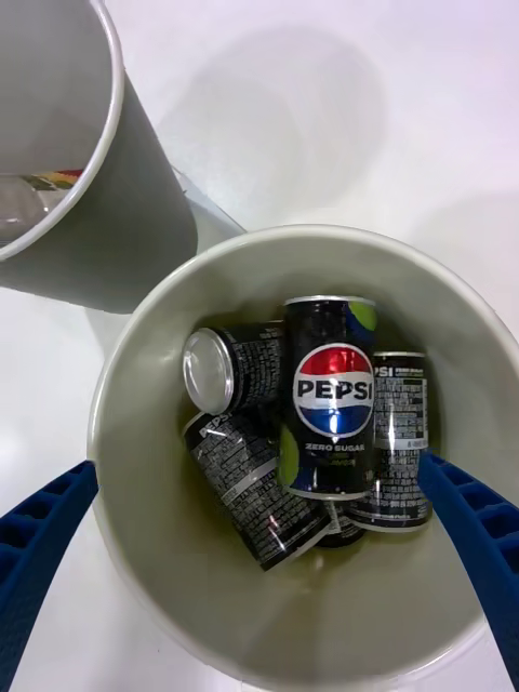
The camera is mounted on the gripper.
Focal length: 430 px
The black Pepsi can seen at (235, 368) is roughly 58 mm across.
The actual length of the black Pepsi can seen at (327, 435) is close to 109 mm.
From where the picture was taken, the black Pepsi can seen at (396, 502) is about 242 mm away.
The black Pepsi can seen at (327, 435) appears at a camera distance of 227 mm.
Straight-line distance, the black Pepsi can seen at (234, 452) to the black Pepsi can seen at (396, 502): 99 mm.
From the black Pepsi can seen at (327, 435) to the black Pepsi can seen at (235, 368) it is 62 mm.
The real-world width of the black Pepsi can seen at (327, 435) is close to 51 mm.
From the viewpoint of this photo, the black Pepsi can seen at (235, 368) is 239 mm away.
